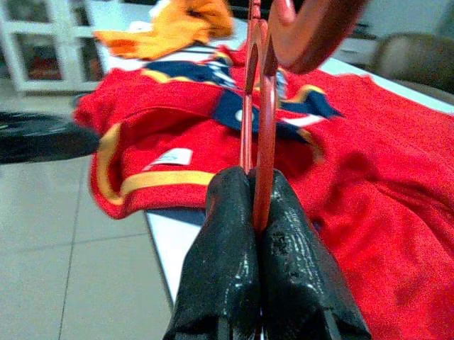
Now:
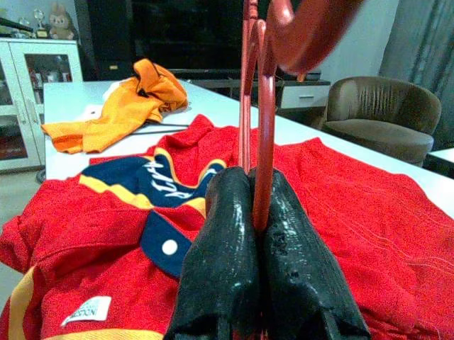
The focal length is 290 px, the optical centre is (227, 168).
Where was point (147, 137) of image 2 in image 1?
[196, 55]
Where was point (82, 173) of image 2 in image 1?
[145, 67]
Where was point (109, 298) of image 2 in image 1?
[189, 151]
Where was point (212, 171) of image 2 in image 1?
hidden
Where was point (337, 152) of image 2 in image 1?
[388, 90]
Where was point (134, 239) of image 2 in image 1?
[206, 112]
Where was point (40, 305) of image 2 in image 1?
[121, 157]
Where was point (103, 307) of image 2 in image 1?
[185, 156]
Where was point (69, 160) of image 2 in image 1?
[124, 63]
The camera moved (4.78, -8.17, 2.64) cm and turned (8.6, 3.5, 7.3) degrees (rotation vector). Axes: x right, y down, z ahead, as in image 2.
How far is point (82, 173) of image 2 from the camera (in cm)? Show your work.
Same point in image 1: (145, 67)
Lens distortion: small
With the camera's turn undone = (145, 67) rotated by (-8.6, -3.5, -7.3) degrees = (120, 124)
Shift in y = 124 - 173 = -49 px
Pixels from centre = 124 - 168 = -44 px
Depth = (focal length * move down - pixels from centre * move ahead) / shift = (290 * (-8.17) - (-44) * 2.64) / (-49) = (-2369.3 - (-116.16)) / (-49) = -2253.14 / (-49) = 46.0 cm
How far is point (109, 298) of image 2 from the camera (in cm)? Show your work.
Same point in image 1: (189, 151)
Lens distortion: small
With the camera's turn undone = (189, 151) rotated by (-8.6, -3.5, -7.3) degrees = (172, 201)
Shift in y = 201 - 298 = -97 px
Pixels from centre = 201 - 168 = 33 px
Depth = (focal length * move down - pixels from centre * move ahead) / shift = (290 * (-8.17) - 33 * 2.64) / (-97) = (-2369.3 - 87.12) / (-97) = -2456.42 / (-97) = 25.3 cm
